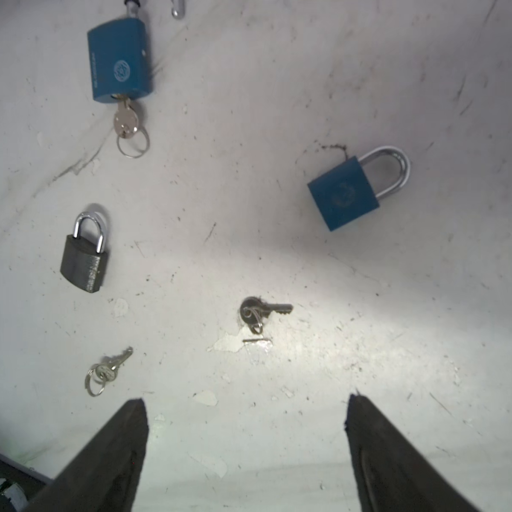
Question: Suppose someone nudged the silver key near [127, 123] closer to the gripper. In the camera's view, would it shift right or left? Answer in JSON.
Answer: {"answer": "right"}

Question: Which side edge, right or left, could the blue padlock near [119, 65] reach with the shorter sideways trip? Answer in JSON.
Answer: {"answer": "left"}

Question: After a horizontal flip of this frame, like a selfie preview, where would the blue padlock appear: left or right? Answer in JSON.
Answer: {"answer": "right"}

